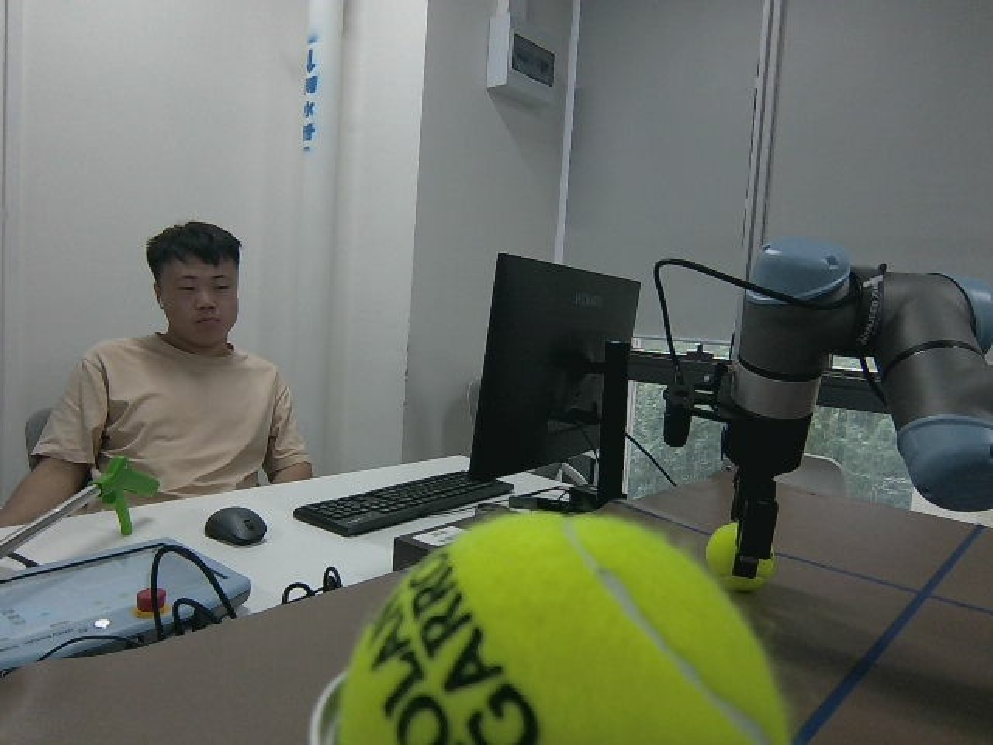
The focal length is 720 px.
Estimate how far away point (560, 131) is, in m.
2.857
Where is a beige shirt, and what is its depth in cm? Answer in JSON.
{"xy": [194, 419], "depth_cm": 159.1}
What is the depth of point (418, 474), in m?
1.548
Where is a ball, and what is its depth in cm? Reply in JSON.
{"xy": [556, 629], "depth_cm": 9.7}
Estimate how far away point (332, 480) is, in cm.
146.7
